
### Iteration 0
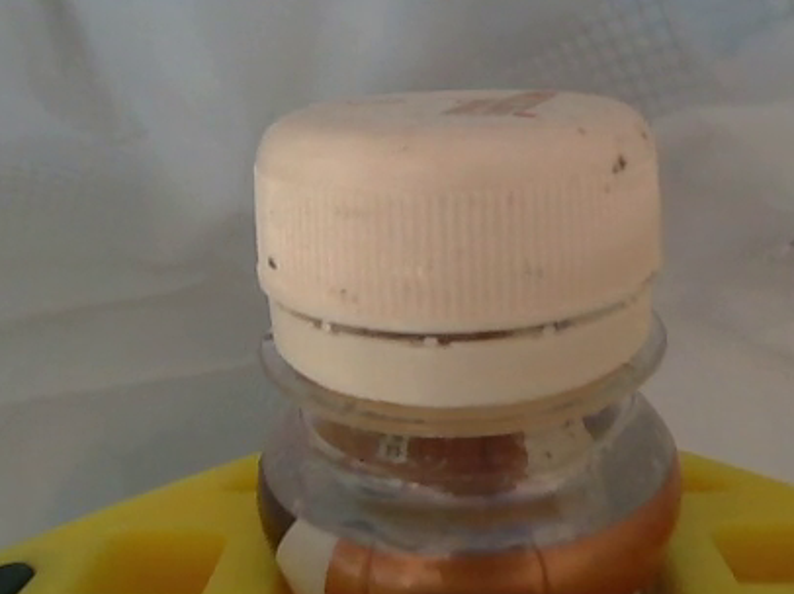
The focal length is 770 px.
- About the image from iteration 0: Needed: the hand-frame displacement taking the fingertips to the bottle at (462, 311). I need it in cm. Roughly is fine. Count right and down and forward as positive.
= [0, -4, -2]

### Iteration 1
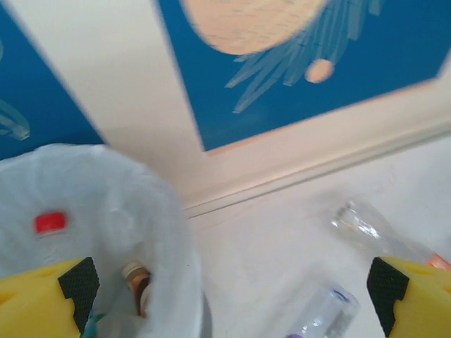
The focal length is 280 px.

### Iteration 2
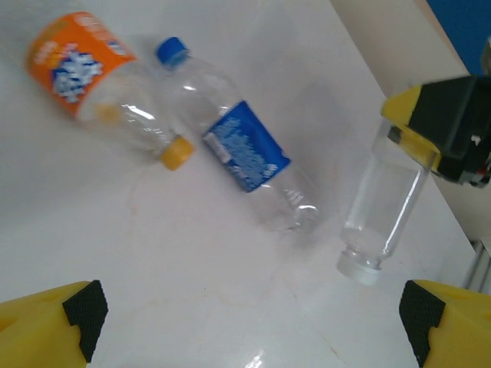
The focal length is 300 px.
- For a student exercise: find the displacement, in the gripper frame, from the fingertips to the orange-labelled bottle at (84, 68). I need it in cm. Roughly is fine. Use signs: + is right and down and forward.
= [-12, -5, 16]

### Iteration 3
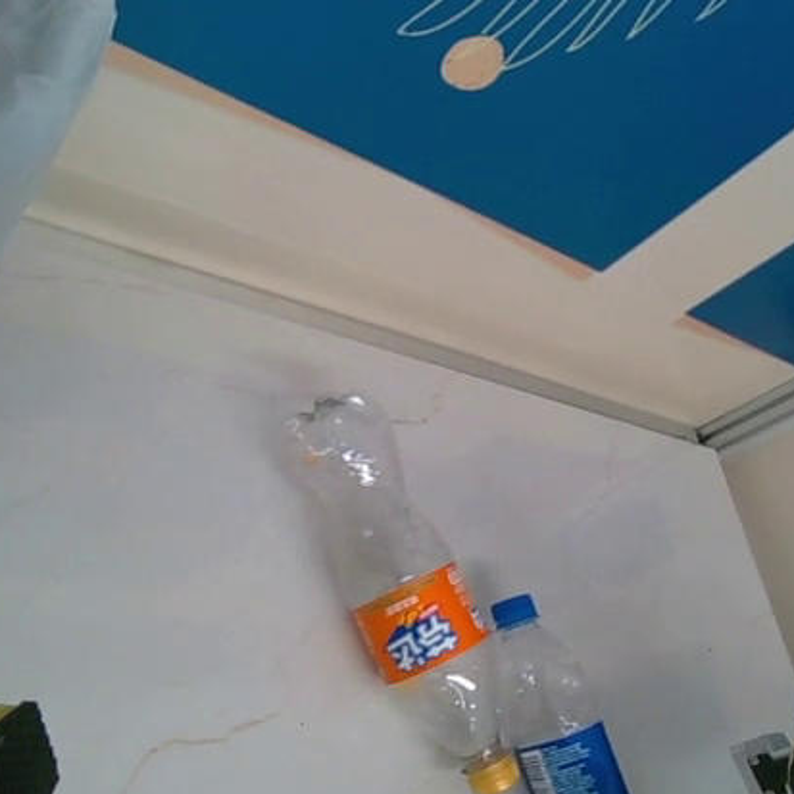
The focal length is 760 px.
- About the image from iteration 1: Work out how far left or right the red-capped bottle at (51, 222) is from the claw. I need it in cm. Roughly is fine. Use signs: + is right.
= -20
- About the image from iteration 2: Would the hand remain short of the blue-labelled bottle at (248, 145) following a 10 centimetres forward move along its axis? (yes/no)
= Yes.
